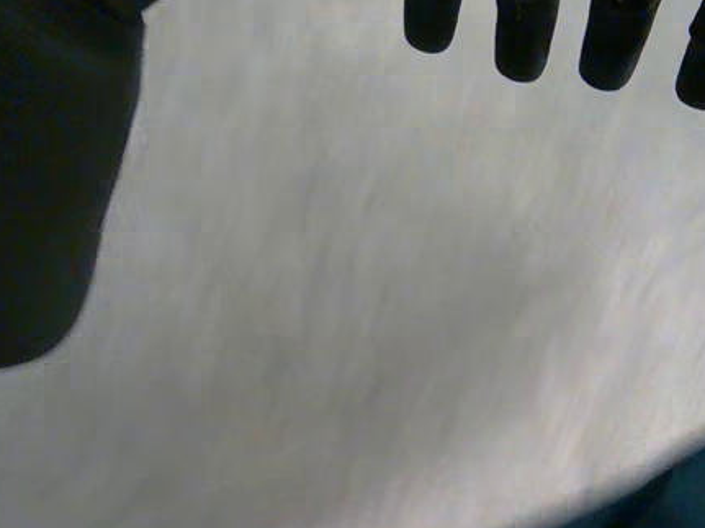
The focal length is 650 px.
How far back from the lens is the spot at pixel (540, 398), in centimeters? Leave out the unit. 87.1
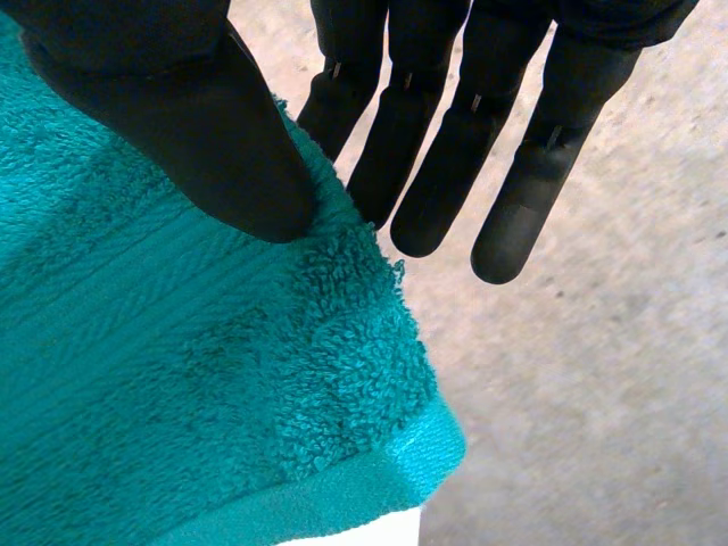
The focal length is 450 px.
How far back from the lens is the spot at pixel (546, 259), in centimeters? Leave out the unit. 54.0
